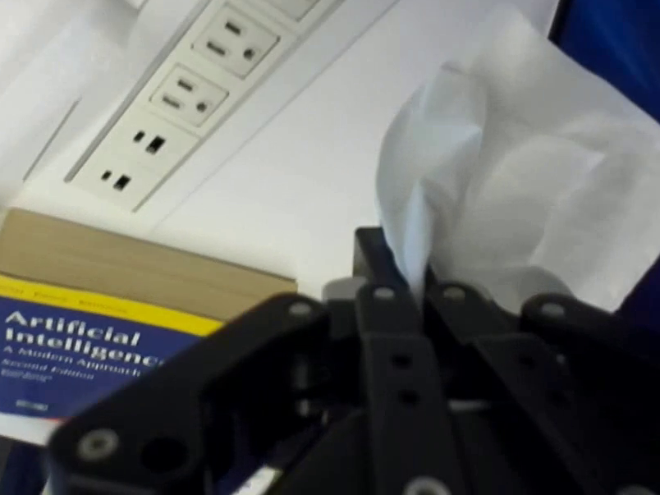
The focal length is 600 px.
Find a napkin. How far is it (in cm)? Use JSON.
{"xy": [532, 183], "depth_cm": 15.7}
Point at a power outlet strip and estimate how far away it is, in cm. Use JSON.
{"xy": [219, 59], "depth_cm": 26.2}
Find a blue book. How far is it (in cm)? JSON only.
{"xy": [72, 363], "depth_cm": 41.2}
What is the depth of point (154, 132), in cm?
29.7
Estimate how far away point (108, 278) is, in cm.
34.7
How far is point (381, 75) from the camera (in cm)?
26.7
